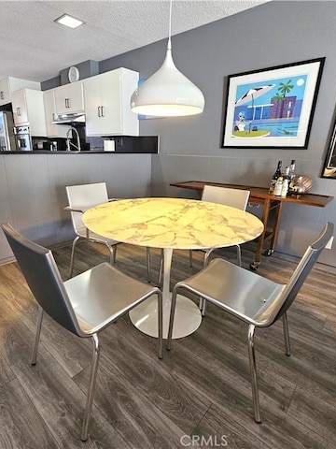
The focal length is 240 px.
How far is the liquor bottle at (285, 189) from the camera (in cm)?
213.9
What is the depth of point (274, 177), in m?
2.273
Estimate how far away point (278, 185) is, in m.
2.146
